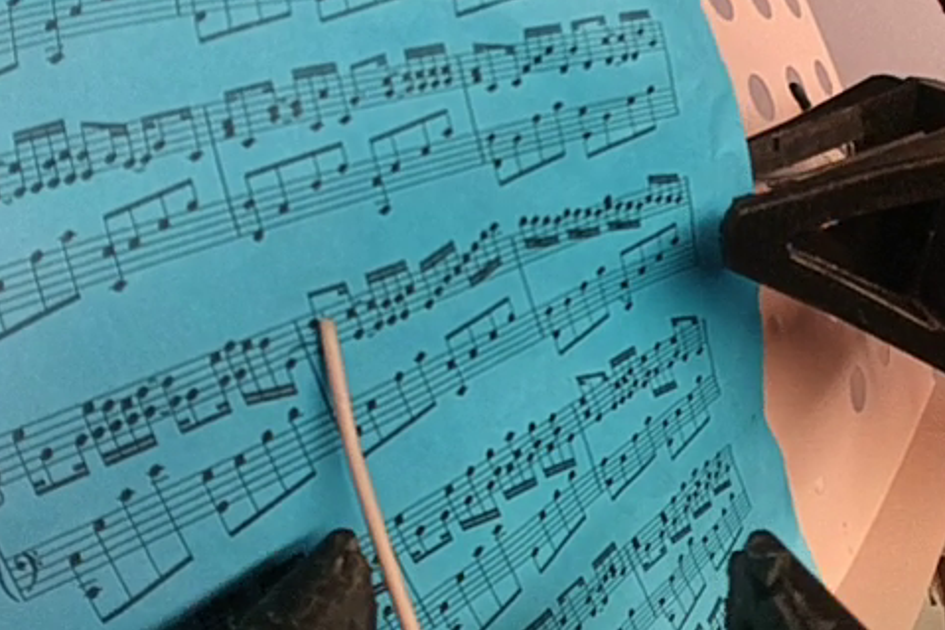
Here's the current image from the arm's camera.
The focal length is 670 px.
If I'm the end effector, what's the offset to the sheet at <283, 36> from my fingertips? Give it in inches.
2.0 in to the left, 2.8 in up and 2.1 in forward from the fingertips.
